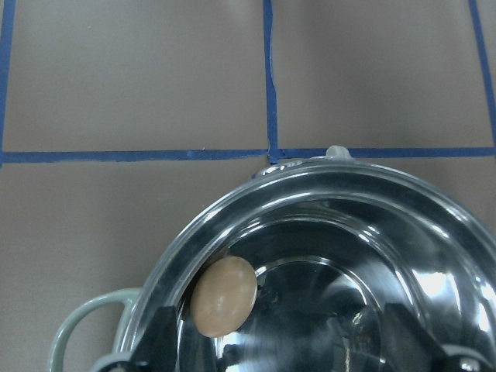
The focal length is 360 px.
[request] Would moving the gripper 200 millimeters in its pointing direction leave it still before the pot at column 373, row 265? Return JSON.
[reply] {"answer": false}
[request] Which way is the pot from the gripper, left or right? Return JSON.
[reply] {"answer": "right"}
